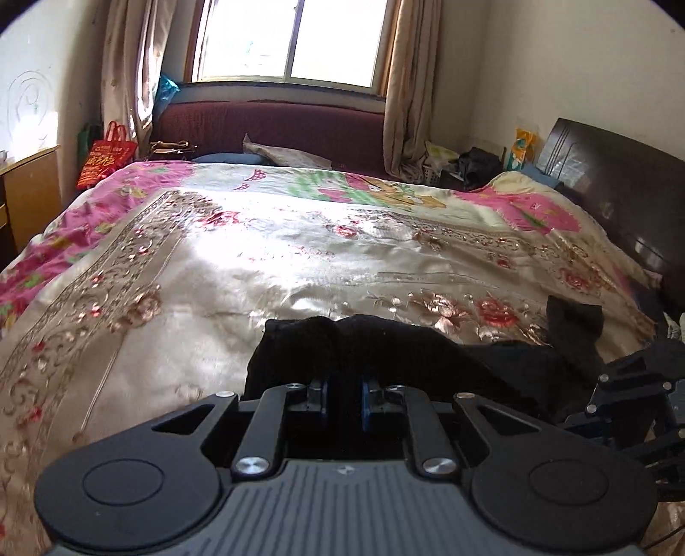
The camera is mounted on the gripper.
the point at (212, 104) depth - 169.0 centimetres.
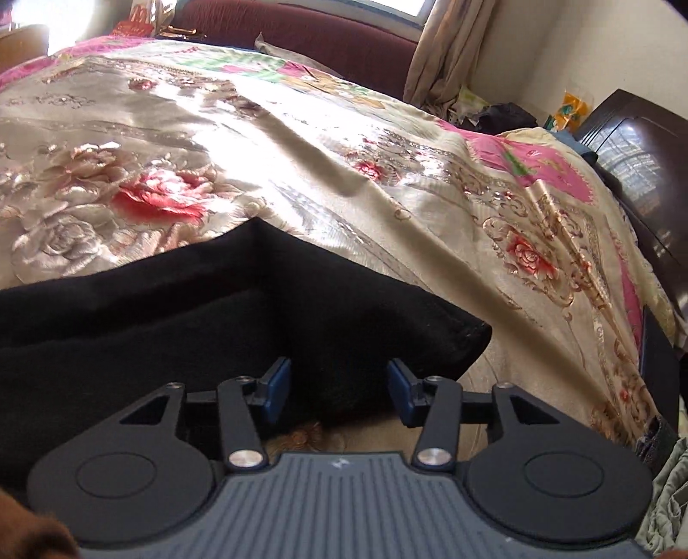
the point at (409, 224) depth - 32.8 centimetres.
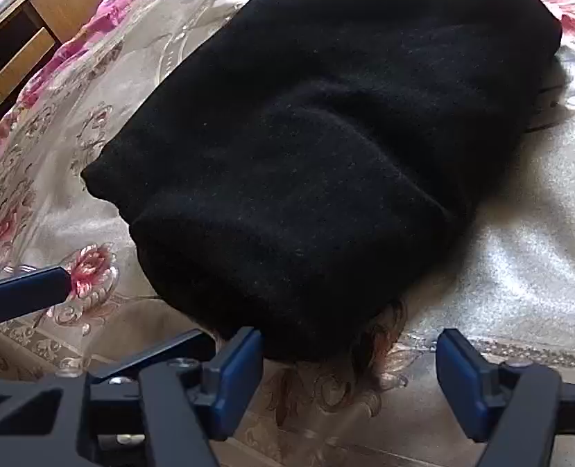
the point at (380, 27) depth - 28.4 centimetres.
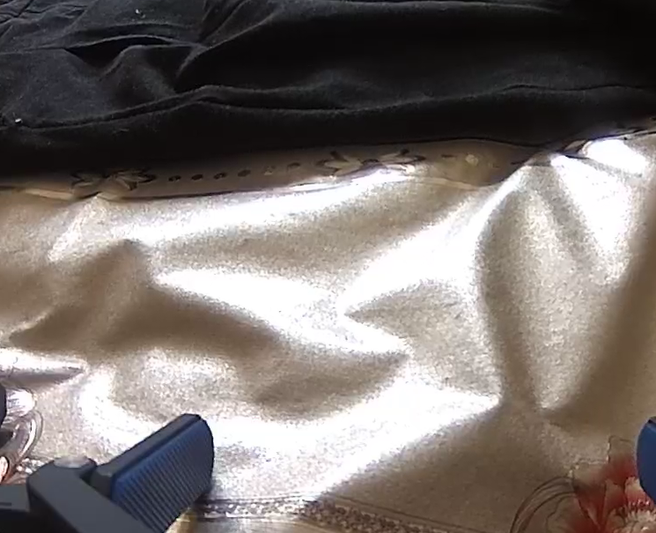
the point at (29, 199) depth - 26.6 centimetres.
